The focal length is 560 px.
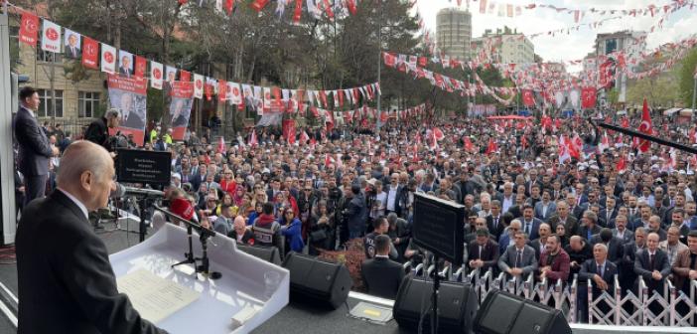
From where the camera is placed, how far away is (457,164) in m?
18.2

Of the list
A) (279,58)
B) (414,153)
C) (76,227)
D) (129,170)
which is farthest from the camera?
(279,58)

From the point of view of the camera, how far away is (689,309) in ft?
24.6

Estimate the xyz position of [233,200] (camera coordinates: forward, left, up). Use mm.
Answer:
(12672, 2610, -757)

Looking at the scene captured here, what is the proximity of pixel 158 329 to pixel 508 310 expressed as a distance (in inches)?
89.5

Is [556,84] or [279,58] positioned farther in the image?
[556,84]

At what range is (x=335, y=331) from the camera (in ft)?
12.9

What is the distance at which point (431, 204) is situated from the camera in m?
3.78

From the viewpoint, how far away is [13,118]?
5.73 m

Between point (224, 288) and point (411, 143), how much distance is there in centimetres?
2396

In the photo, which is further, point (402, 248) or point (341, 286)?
point (402, 248)

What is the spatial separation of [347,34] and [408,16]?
7.99m

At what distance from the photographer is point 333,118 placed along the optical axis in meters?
38.2

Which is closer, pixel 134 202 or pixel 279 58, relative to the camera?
pixel 134 202

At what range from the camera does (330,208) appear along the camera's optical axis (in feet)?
39.8

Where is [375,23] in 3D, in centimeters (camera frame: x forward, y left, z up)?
(4544, -223, 1171)

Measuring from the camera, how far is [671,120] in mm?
67812

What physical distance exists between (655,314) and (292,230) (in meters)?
5.68

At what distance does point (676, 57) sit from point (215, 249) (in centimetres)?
3350

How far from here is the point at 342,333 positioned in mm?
3889

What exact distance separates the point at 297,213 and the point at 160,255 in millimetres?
7229

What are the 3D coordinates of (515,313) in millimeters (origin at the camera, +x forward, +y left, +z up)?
(3602, -1082, -947)

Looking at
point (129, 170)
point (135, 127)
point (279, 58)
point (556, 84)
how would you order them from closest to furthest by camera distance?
1. point (129, 170)
2. point (135, 127)
3. point (279, 58)
4. point (556, 84)
